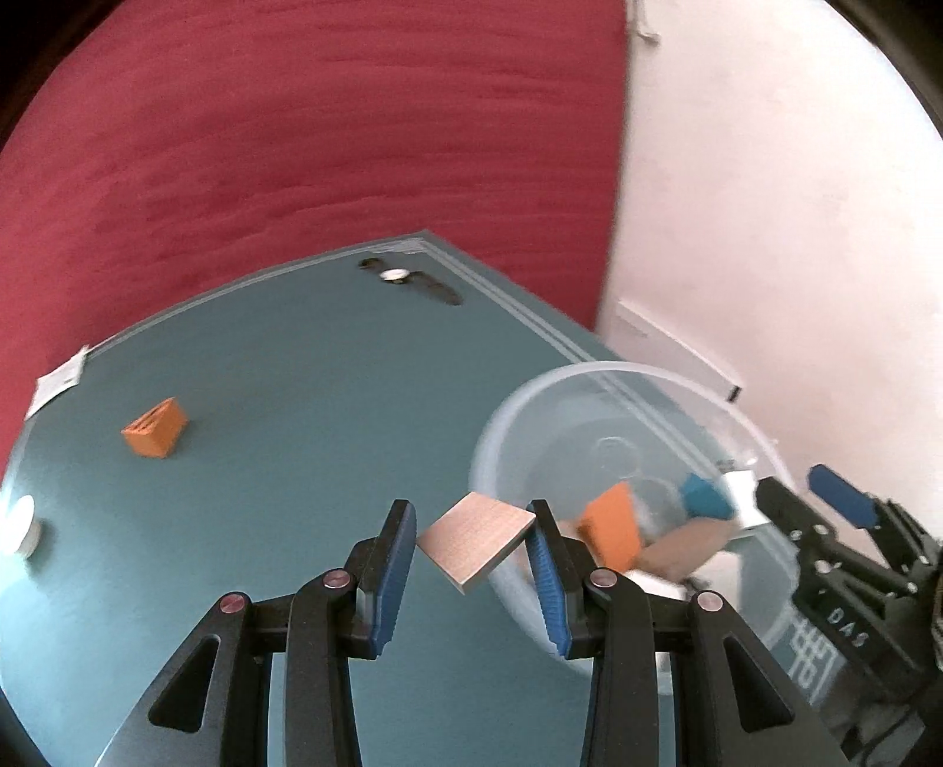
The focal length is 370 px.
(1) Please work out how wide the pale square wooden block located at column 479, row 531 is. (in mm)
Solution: 29 millimeters
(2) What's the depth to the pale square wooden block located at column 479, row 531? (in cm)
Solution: 10.9 centimeters
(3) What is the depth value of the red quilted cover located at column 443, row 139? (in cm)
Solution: 48.0 centimeters
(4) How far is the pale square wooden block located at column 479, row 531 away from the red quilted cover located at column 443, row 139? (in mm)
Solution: 623 millimeters
